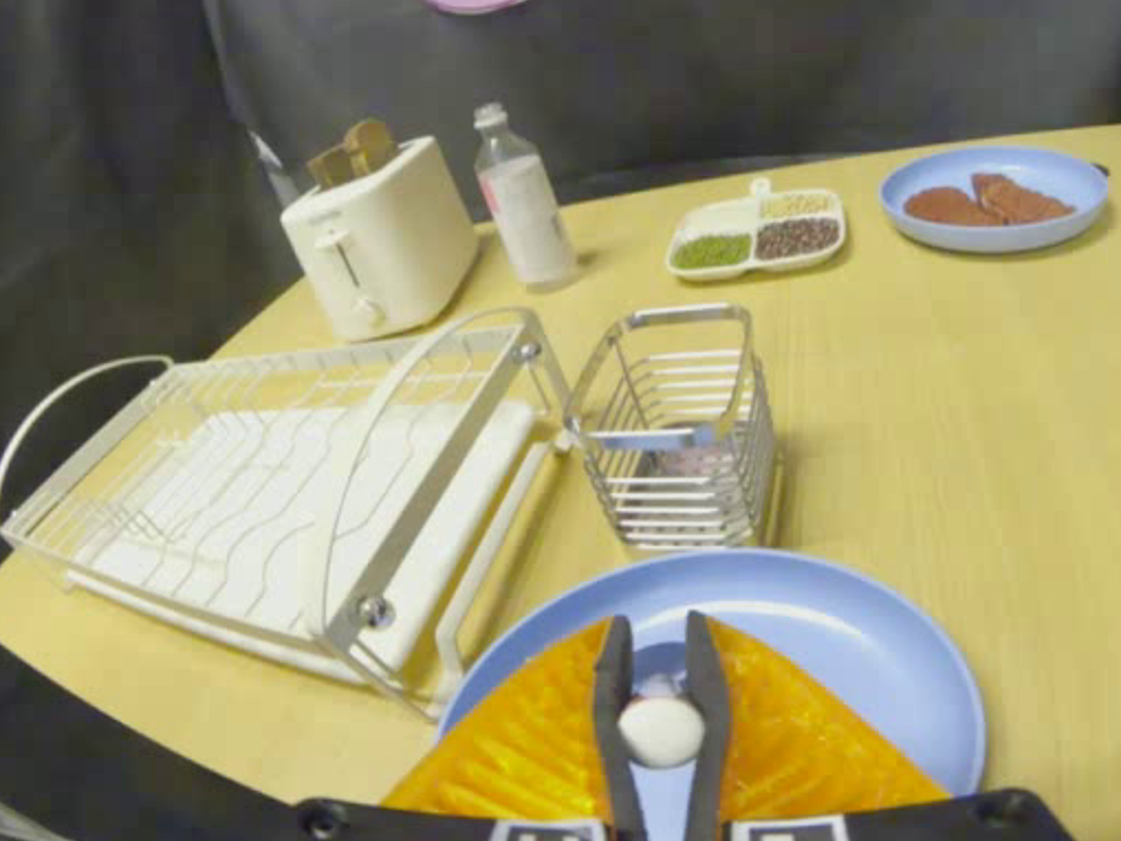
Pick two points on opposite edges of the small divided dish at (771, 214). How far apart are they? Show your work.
True span: about 16.8 cm
Edges: (671, 240), (843, 214)
Span in pixels = sqrt((843 - 671)^2 + (240 - 214)^2) = 174 px
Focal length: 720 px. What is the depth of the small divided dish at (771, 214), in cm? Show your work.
Distance from the camera = focal length * true span / span in pixels = 720 * 16.8 / 174 = 69.5 cm
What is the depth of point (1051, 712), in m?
0.237
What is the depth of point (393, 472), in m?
0.473
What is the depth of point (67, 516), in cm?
54.4
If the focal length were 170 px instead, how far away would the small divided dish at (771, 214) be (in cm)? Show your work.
Distance from the camera = focal length * true span / span in pixels = 170 * 16.8 / 174 = 16.4 cm
